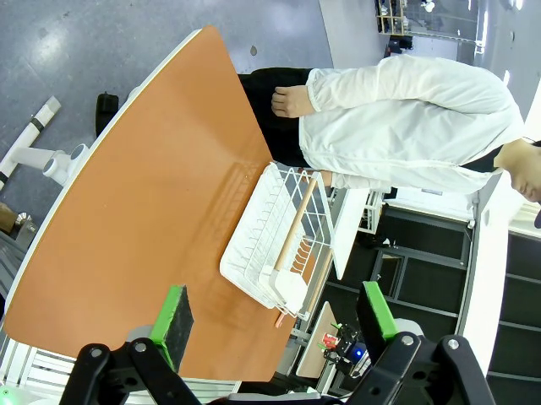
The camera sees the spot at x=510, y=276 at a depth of 284 centimeters.
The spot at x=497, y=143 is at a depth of 61 centimeters.
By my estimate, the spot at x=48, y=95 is 76 centimeters from the camera.
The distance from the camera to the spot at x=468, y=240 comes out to 342 centimeters.
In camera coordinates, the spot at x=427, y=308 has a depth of 319 centimeters.
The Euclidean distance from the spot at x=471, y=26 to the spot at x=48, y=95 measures 481 centimeters.
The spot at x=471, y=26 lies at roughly 312 centimeters from the camera.
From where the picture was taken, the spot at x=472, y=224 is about 345 centimeters away.
